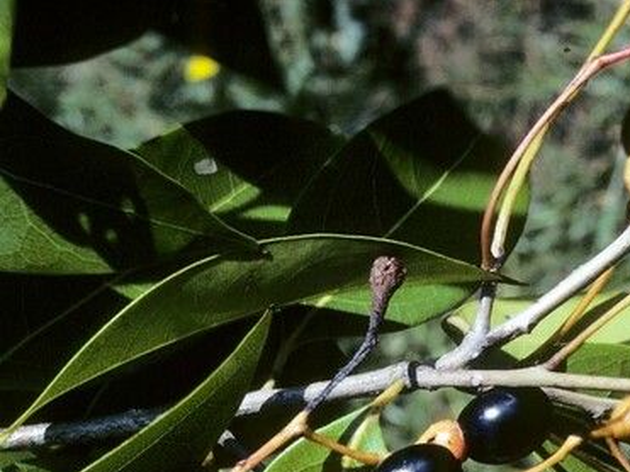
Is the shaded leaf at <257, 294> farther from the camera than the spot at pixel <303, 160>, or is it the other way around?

The spot at pixel <303, 160> is more distant.

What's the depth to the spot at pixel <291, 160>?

Maybe 12.0 inches.

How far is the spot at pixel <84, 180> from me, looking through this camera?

Estimated at 10.6 inches.

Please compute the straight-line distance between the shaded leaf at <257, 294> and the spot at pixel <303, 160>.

Around 2.1 inches.

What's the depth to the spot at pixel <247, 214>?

Looks like 11.9 inches.

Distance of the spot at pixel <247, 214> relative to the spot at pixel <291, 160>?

Approximately 0.4 inches.

